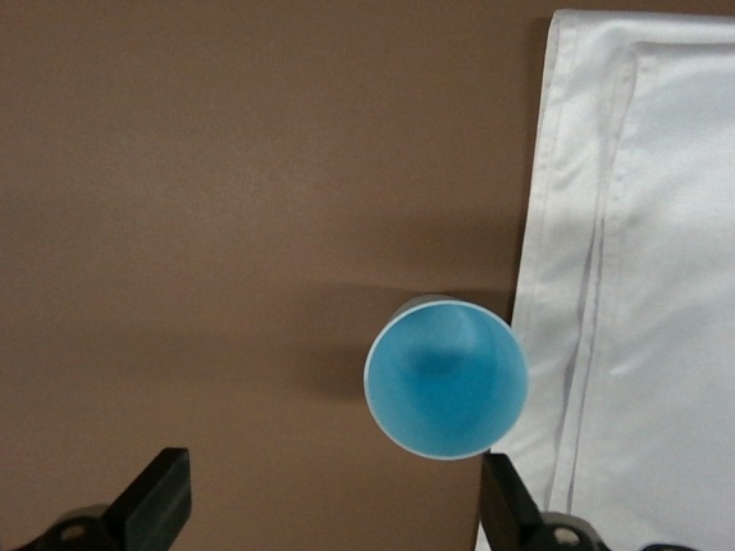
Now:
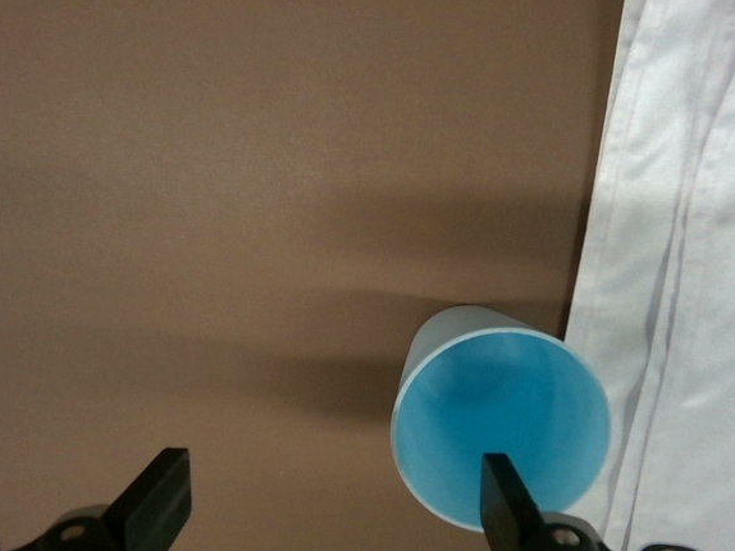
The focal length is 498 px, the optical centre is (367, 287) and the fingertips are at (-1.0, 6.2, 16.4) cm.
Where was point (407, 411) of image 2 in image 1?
[382, 377]
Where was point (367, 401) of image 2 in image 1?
[354, 375]
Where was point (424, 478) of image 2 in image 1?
[395, 423]
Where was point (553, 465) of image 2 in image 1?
[493, 411]
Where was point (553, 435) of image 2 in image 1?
[496, 391]
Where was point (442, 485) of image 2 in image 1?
[413, 430]
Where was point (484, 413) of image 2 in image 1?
[448, 381]
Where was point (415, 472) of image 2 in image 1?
[387, 417]
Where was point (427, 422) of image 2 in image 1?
[399, 386]
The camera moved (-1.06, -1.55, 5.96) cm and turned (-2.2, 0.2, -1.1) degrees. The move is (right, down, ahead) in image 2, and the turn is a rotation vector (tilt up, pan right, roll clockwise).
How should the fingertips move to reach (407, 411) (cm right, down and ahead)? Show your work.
In image 1: (382, 377)
Lens distortion: small
Corrected for the turn = (382, 377) rotated by (2.2, -0.2, 1.1) degrees = (379, 358)
Disparity in y = 358 − 411 = -53 px
Pixels from centre = 358 − 287 = 71 px
Depth = (focal length × move down − pixels from centre × move ahead) / disparity = (498 × (-1.55) − 71 × 5.96) / (-53) = (-771.9 − 423.16) / (-53) = -1195.06 / (-53) = 22.5 cm
Right of the camera = (x − centre x) × depth / focal length = (407 − 367) × 22.5 / 498 = 1.8 cm
Down from the camera = (y − centre y) × depth / focal length = (411 − 287) × 22.5 / 498 = 5.6 cm
Offset = (right, down, depth) − fingertips = (1.8, 5.6, 22.5) − (-1.0, 6.2, 16.4) = (2.8, -0.6, 6.1) cm
Between the fingers? no
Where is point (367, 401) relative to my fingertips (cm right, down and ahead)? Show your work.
In image 1: (354, 375)
Lens distortion: small
Corrected for the turn = (354, 375) rotated by (2.2, -0.2, 1.1) degrees = (351, 355)
Disparity in y = 355 − 401 = -46 px
Pixels from centre = 355 − 287 = 68 px
Depth = (focal length × move down − pixels from centre × move ahead) / disparity = (498 × (-1.55) − 68 × 5.96) / (-46) = (-771.9 − 405.28) / (-46) = -1177.18 / (-46) = 25.6 cm
Right of the camera = (x − centre x) × depth / focal length = (367 − 367) × 25.6 / 498 = 0.0 cm
Down from the camera = (y − centre y) × depth / focal length = (401 − 287) × 25.6 / 498 = 5.9 cm
Offset = (right, down, depth) − fingertips = (0.0, 5.9, 25.6) − (-1.0, 6.2, 16.4) = (1.0, -0.3, 9.2) cm
Between the fingers? no
